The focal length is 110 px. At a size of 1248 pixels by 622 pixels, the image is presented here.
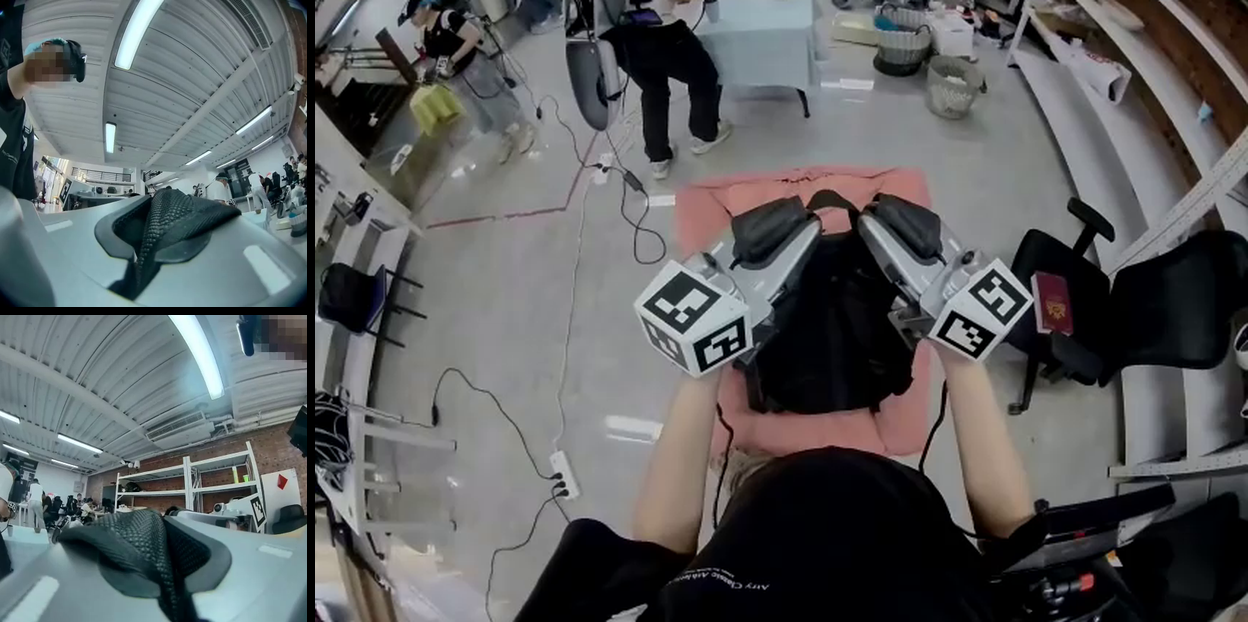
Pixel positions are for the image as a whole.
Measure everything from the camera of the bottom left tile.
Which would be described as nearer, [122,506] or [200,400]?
[200,400]

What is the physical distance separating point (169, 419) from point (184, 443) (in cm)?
68.8

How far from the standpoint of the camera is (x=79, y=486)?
17.060 ft

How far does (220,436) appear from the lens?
196.7cm

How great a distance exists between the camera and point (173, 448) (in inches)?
104.18

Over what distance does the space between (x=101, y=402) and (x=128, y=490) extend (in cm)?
203.9

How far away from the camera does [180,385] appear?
4.554 ft

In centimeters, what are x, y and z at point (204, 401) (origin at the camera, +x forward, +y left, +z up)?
(160.1, -90.4, 118.9)

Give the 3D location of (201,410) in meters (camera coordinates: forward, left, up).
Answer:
(1.727, -0.889, 1.078)

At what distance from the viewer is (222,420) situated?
1709 millimetres

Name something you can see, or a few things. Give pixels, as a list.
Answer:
- black mesh shoulder strap (139, 541)

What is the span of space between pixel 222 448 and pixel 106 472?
4.536m

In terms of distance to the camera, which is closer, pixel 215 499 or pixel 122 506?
pixel 215 499

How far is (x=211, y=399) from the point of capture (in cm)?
114.4

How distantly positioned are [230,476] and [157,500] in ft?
5.904

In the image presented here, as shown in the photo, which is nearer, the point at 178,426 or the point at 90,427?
the point at 178,426

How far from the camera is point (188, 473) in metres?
1.716

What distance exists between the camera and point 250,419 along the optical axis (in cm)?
138.3
